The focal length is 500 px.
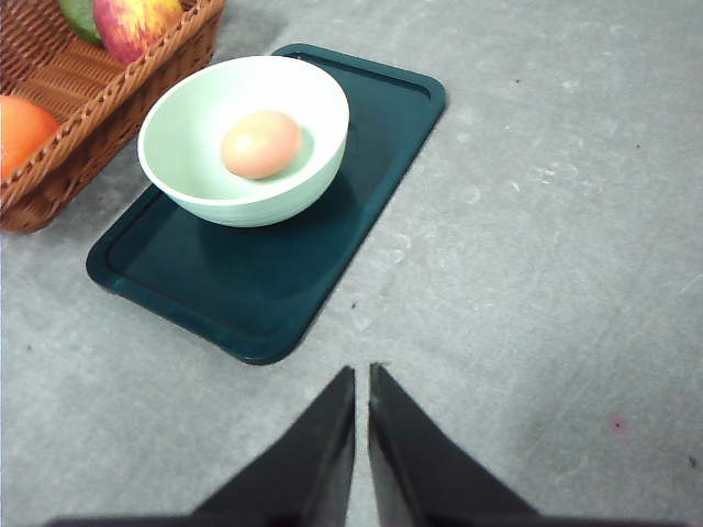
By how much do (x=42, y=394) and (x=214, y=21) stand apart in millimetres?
312

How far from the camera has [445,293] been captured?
12.23 inches

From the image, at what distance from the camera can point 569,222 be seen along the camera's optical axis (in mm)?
331

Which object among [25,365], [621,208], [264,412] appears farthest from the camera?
[621,208]

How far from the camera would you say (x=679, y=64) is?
1.326ft

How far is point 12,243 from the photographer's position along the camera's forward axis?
35.7 centimetres

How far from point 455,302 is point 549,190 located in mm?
112

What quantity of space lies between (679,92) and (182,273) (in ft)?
1.294

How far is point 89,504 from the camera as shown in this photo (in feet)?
0.855

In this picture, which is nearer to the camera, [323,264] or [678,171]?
[323,264]

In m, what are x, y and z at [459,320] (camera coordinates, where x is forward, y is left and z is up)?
(0.300, -0.060, -0.035)

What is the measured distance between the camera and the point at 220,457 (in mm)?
268

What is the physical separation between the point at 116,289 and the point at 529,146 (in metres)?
0.304

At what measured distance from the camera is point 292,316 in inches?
11.91

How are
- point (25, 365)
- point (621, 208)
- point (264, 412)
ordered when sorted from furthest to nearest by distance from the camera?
1. point (621, 208)
2. point (25, 365)
3. point (264, 412)

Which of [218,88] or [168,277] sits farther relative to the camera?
[218,88]

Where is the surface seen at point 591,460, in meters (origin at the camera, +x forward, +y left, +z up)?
(0.255, -0.118, -0.101)

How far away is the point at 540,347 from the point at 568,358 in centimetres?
1.6

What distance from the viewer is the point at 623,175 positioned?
1.144 feet

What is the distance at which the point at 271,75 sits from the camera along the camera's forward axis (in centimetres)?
35.3

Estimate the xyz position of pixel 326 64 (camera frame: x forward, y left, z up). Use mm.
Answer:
(433, 30, 172)

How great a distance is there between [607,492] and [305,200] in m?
0.226
